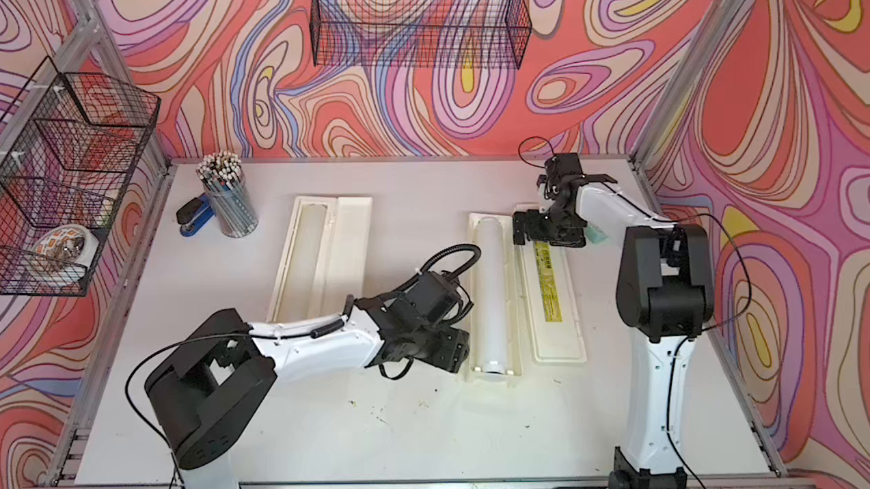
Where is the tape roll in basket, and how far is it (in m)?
(74, 242), 0.744 m
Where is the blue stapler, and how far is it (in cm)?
(193, 216), 107.1 cm
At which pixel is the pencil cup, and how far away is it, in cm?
(221, 173), 95.0 cm
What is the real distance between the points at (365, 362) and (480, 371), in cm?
31.5
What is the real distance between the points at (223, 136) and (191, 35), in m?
0.266
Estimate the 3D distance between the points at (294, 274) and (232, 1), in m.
0.538
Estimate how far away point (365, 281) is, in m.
0.922
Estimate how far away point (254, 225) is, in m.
1.097
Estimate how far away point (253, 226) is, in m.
1.087
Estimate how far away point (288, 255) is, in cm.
96.2
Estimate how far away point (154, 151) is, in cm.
120.6
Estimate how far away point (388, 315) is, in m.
0.660
